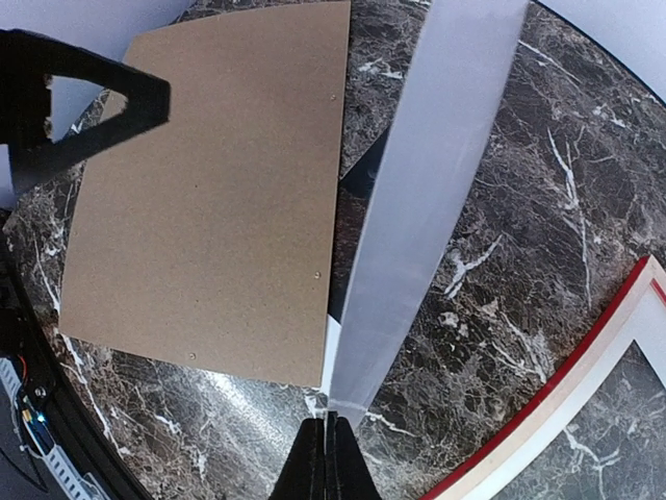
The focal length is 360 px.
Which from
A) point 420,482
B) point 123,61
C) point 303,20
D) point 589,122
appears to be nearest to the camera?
point 420,482

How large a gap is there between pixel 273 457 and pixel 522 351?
22.6 cm

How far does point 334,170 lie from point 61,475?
46.5cm

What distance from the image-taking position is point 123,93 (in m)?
0.10

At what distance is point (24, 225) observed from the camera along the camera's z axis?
364mm

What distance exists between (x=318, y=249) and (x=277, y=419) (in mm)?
146

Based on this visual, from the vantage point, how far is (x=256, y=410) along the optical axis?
276mm

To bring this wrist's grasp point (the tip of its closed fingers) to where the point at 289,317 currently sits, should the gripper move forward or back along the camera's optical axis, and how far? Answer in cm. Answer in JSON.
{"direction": "forward", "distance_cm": 18.8}

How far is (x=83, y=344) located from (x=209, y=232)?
194 millimetres

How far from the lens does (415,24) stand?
0.32 metres

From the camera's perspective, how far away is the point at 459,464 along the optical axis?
9.52 inches

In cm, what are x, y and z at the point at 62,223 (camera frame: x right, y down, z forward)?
(-31.3, -3.3, 34.9)

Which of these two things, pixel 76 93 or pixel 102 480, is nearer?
pixel 102 480

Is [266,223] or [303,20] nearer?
[266,223]

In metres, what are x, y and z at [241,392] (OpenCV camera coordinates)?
(-0.069, 0.119, 0.280)

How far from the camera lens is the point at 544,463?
0.23 meters

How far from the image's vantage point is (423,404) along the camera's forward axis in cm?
25.8

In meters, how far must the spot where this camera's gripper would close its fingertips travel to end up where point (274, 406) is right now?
0.20

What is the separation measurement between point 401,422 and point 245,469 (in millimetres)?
141

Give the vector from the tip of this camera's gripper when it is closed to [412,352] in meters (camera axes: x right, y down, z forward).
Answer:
(0.070, 0.028, 0.174)

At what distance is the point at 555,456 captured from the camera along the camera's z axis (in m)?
0.23

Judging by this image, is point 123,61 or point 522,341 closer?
point 522,341

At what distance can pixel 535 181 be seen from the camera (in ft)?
0.90

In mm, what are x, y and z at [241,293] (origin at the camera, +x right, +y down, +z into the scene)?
(-68, 35, 292)

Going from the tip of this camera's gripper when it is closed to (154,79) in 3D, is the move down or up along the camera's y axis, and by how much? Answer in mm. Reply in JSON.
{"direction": "up", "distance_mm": 108}

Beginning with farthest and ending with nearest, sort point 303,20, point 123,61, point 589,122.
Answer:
point 123,61
point 303,20
point 589,122

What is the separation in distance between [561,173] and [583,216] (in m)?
0.04
